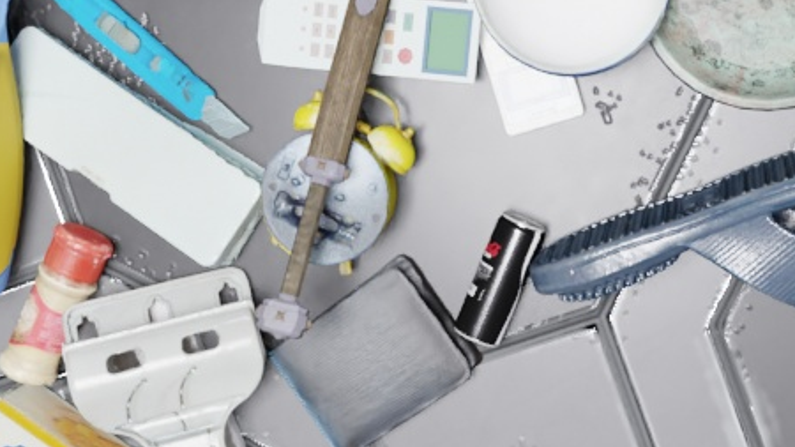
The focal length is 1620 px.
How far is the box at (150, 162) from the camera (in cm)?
105.5
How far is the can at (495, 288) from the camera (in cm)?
101.4
